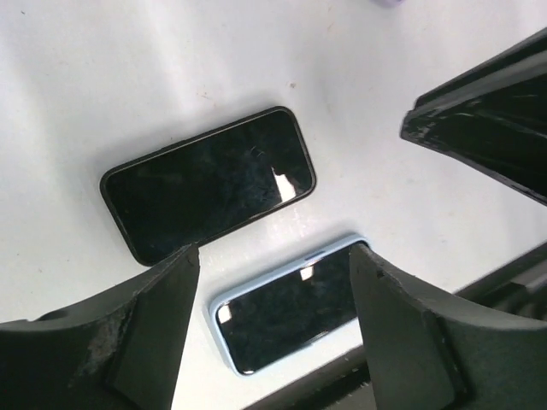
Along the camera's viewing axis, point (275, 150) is 0.26 meters out.
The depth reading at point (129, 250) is 0.24 meters.
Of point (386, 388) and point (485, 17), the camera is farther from point (485, 17).
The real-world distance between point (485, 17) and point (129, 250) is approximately 0.39 meters.
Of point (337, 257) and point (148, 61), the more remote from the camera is point (337, 257).
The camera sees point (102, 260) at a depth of 0.24 meters.
